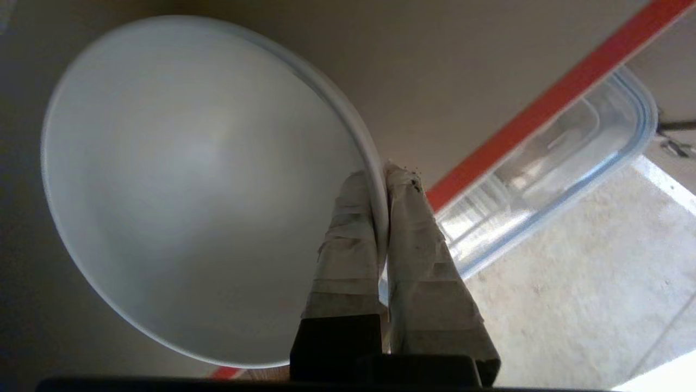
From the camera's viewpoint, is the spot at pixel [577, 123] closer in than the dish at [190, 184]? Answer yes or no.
no
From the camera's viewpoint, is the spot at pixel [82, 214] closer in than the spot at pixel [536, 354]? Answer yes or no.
yes
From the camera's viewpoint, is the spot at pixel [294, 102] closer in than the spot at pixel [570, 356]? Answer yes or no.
yes
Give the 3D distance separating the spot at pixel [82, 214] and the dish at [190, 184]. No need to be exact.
Estimated: 4 cm.
